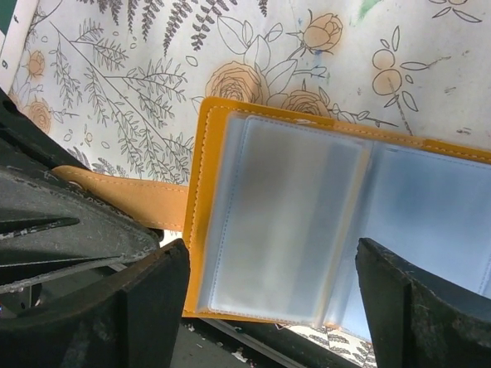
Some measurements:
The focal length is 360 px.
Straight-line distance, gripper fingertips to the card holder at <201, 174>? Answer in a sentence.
That's about 4.3 cm.

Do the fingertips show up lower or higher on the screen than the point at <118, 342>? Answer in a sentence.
In the picture, the fingertips appear higher than the point at <118, 342>.

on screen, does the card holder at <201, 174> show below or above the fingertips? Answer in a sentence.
In the picture, the card holder at <201, 174> is above the fingertips.

